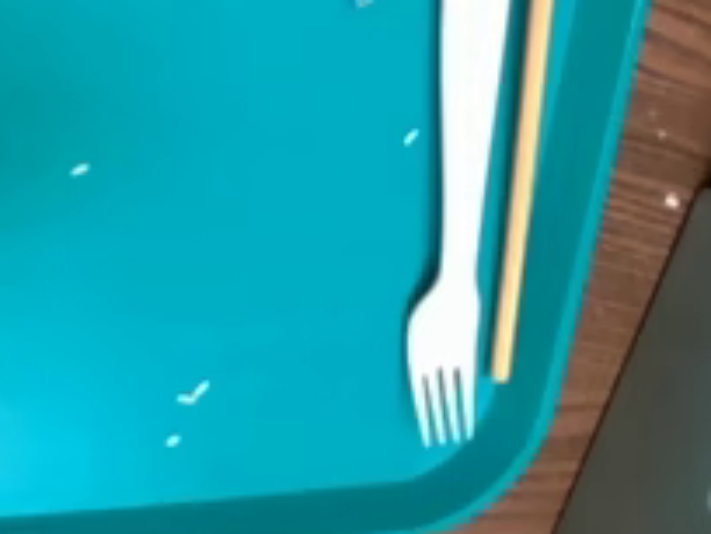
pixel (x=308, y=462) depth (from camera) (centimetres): 36.9
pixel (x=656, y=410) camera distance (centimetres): 40.8
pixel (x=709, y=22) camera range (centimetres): 38.2
